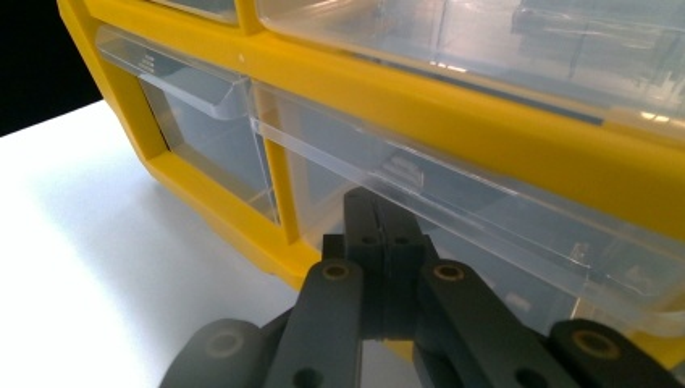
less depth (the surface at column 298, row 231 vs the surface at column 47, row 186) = the surface at column 298, row 231
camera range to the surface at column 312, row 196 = 14.2 centimeters
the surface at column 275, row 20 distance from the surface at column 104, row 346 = 16.0 centimeters
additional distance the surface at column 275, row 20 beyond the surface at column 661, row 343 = 3.9 centimeters
